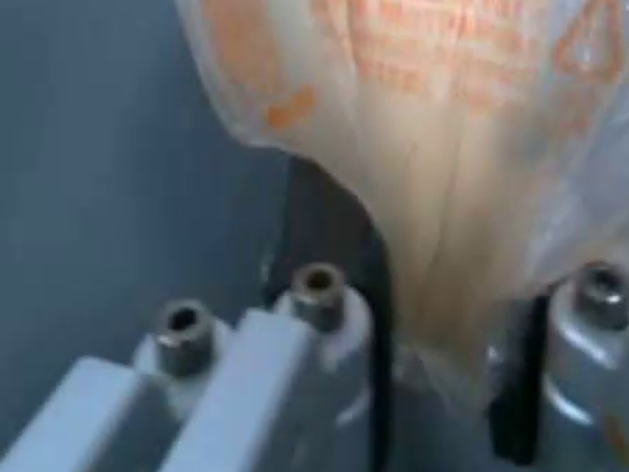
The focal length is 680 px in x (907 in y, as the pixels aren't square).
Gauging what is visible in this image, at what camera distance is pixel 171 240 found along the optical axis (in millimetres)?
168

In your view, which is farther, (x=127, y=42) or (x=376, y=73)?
(x=127, y=42)

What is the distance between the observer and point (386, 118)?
0.312 ft

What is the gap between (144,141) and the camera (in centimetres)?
18.2

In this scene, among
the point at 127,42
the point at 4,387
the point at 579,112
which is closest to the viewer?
the point at 579,112

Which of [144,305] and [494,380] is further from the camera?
[144,305]

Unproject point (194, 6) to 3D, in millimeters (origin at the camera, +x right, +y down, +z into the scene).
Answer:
(-20, -29, 111)

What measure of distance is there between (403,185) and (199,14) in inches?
1.63

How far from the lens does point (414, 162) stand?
9.5cm

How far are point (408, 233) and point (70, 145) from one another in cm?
11.5

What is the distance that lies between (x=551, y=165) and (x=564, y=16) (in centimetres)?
1.6

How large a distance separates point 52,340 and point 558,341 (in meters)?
0.11

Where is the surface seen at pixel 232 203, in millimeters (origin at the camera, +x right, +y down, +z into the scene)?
(-20, -7, 174)

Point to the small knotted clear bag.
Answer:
(440, 0)

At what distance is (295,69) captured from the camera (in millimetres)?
101

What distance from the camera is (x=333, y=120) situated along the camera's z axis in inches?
3.89

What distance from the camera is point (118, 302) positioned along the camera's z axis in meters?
0.16

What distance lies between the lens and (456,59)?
0.09 metres
